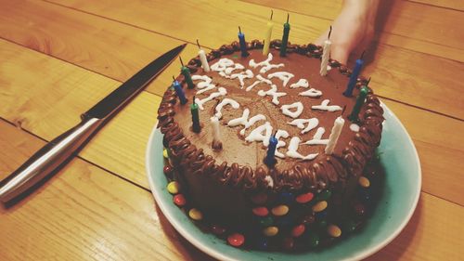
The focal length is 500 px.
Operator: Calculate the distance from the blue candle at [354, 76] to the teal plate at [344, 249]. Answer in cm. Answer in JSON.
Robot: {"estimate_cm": 17}
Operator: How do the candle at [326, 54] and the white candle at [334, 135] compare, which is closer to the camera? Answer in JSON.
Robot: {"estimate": "white candle"}
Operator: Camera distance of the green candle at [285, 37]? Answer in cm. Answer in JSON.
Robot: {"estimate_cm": 55}
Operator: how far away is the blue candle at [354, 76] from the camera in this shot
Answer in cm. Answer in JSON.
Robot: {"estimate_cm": 50}
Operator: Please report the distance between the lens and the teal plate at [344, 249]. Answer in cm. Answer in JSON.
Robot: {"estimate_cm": 46}
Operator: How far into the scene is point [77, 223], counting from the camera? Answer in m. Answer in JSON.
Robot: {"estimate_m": 0.52}
